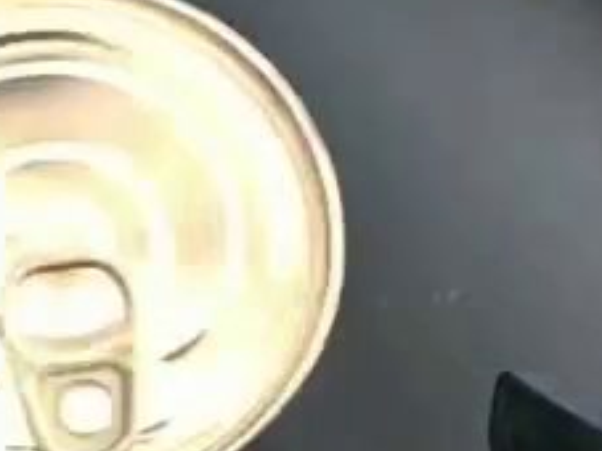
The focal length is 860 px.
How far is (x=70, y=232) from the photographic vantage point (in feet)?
0.429

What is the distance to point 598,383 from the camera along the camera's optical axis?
0.596 ft

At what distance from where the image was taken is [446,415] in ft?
0.563

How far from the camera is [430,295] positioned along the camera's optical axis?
0.597 ft

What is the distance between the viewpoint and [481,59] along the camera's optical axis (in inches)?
8.26

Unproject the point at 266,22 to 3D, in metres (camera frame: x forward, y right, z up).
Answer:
(0.199, -0.009, 0.046)

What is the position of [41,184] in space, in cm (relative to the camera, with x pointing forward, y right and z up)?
(13.2, -4.1, 0.7)

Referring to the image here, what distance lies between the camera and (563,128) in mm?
208

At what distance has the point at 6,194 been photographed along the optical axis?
130mm

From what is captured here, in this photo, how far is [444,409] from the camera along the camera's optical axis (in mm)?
172

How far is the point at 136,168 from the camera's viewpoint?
5.32 inches
